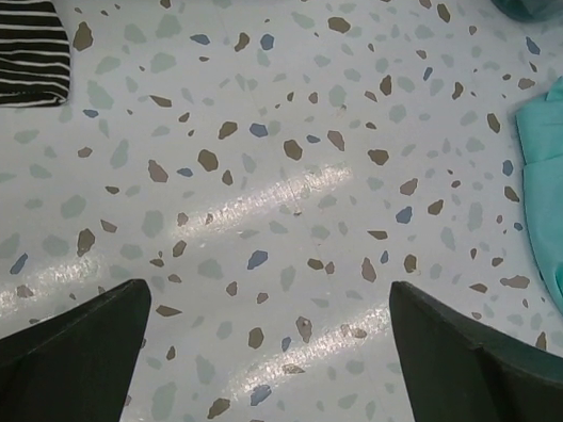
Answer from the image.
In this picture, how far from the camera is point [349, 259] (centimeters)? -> Looks like 34.4 centimeters.
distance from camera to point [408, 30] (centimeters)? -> Depth: 39.5 centimeters.
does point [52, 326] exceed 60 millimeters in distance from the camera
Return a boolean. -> true
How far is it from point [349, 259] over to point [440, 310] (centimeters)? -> That's roughly 23.5 centimeters.
